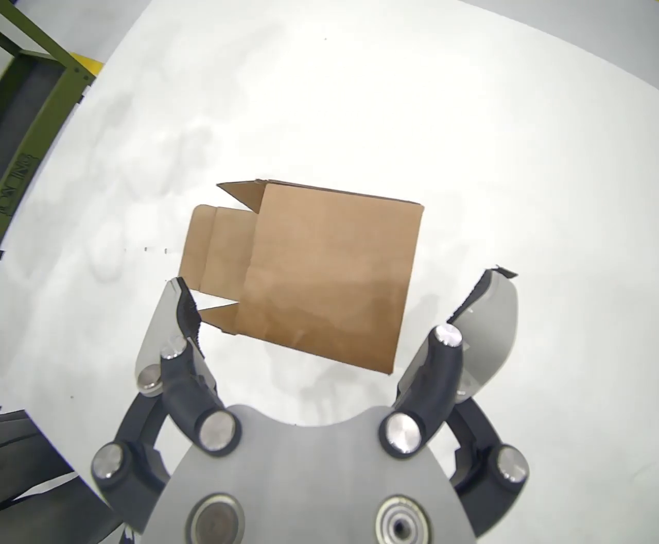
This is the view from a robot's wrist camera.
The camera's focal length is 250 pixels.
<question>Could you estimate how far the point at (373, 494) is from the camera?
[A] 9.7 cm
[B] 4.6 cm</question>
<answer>B</answer>
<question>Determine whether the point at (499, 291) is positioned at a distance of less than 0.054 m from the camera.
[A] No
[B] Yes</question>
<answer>A</answer>
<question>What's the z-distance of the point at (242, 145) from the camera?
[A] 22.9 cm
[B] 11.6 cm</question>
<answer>A</answer>
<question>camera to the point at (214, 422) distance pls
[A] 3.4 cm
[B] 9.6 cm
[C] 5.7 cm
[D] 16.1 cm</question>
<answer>C</answer>
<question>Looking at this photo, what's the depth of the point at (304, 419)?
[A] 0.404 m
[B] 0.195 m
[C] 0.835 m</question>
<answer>B</answer>
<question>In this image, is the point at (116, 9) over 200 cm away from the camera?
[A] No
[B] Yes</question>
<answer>A</answer>
